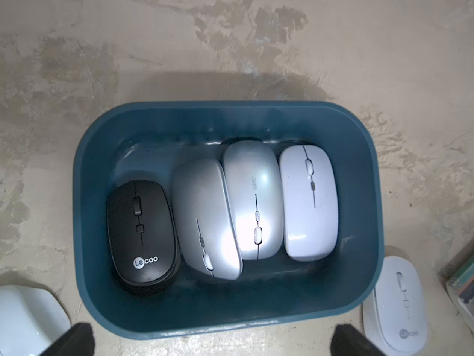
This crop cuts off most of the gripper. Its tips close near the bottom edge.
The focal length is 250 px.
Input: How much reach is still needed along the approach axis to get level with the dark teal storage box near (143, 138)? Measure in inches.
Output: 6.7 inches
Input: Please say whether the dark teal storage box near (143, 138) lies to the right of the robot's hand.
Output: No
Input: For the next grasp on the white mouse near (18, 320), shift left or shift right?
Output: Left
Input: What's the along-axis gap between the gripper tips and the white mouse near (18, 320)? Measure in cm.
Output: 7.5 centimetres
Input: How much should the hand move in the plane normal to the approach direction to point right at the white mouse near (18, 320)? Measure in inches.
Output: 6.2 inches left, 3.5 inches down
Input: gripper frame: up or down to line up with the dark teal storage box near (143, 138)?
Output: Up
